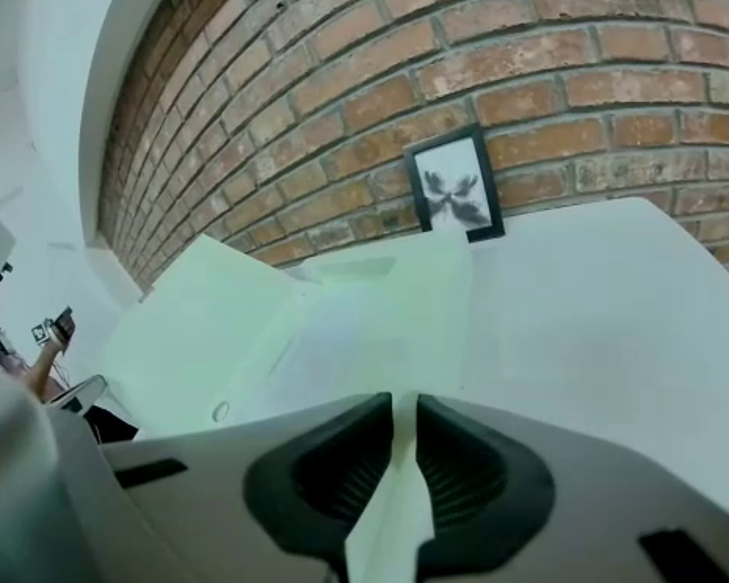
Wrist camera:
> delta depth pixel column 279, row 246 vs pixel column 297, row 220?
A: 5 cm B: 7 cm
B
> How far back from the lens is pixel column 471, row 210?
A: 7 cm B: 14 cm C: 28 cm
C
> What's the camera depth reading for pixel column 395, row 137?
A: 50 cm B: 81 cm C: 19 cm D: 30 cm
D
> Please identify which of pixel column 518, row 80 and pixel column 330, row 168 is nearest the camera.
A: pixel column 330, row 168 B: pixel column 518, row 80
B
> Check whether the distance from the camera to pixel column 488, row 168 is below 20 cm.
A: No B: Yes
A
